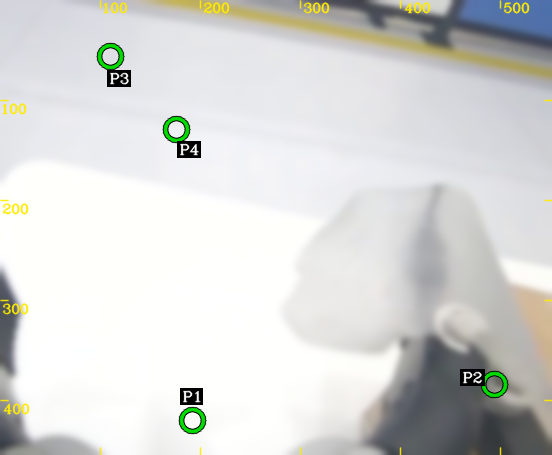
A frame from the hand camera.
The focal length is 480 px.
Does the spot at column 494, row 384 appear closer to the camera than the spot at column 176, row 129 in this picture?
yes
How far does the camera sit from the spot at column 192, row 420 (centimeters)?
Close to 32 cm.
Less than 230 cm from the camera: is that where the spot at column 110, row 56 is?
yes
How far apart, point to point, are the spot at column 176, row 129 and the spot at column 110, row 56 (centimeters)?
Approximately 47 cm.
